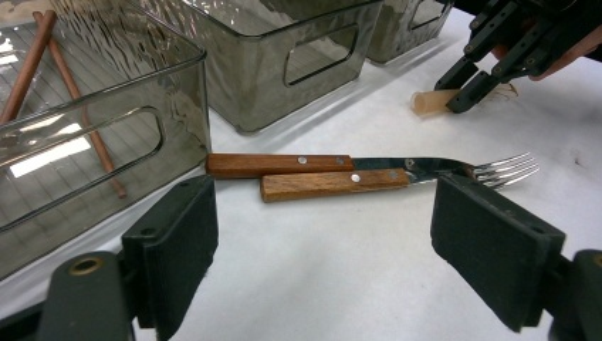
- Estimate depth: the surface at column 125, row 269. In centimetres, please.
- The surface at column 125, row 269 has a depth from the camera of 6.4 centimetres.
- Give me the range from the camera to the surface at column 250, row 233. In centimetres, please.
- The distance between the lens and the surface at column 250, row 233 is 17.9 centimetres.
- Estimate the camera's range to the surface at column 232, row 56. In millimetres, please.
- In this image, the depth of the surface at column 232, row 56 is roughly 188 millimetres.
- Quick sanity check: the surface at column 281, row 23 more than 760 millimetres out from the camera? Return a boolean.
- false
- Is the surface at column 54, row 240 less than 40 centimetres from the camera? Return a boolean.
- true
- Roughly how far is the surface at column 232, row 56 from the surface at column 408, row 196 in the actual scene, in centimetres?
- The estimated distance from the surface at column 408, row 196 to the surface at column 232, row 56 is 14.9 centimetres.
